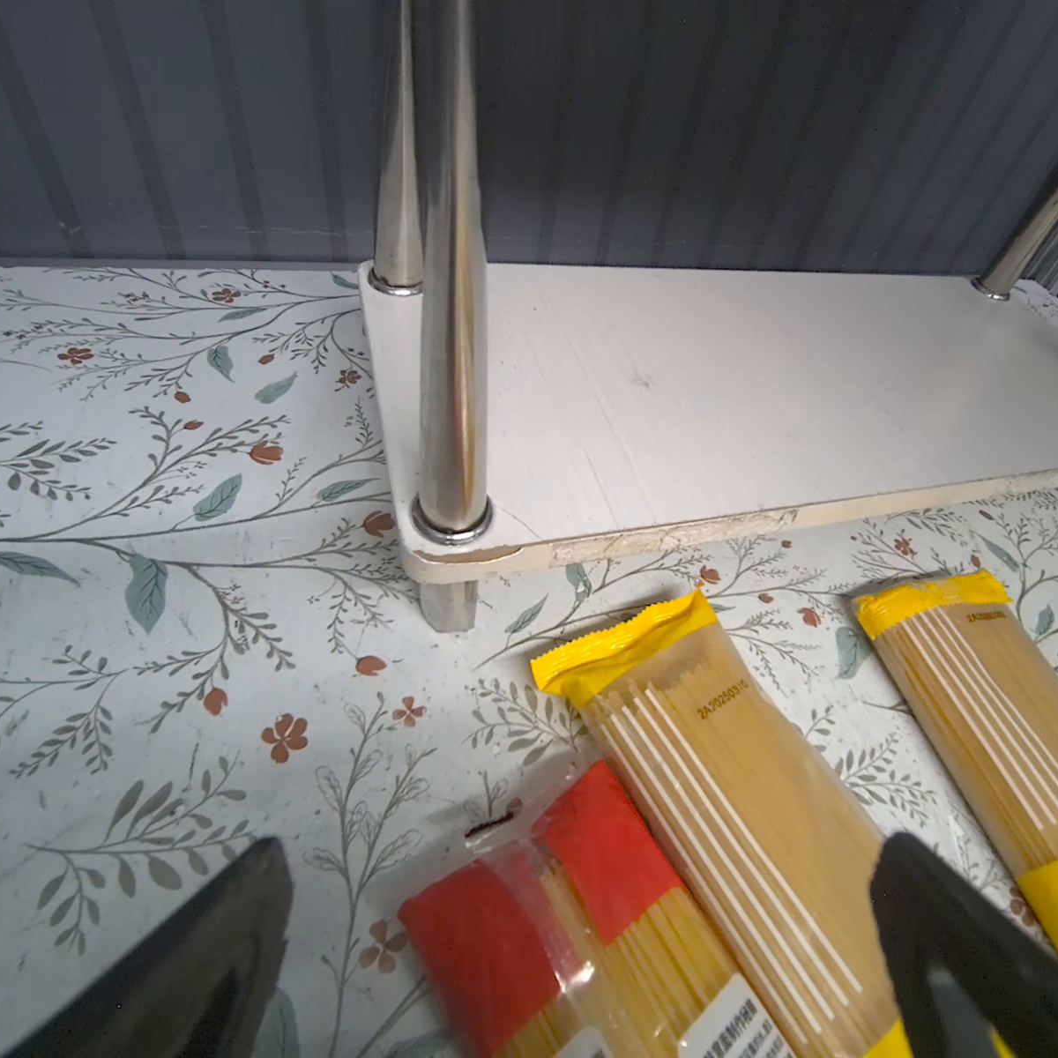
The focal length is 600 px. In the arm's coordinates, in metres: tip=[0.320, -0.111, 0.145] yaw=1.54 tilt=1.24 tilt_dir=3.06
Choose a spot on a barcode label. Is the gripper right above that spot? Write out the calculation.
Barcode label: at (736, 1011)
Spot straight below the gripper: (517, 990)
Error right in the image ≈ 0.066 m
Error up in the image ≈ -0.003 m
Image right, in the arm's axes = (cos(yaw), sin(yaw)) = (cos(1.54), sin(1.54)) = (0.031, 1.000)
Image up, in the arm's axes = (-sin(yaw), cos(yaw)) = (-1.000, 0.031)
Move = error right × image right + error up × image up = 0.066 × (0.031, 1.000) + (-0.003) × (-1.000, 0.031) = (0.005, 0.066) m
Target = tip + move = (0.320, -0.111) + (0.005, 0.066) = (0.325, -0.045) m
Length of the move = √(0.005² + 0.066²) = 0.066 m
Lined up (within 0.02 m)? 0.066 ≥ 0.02, so no
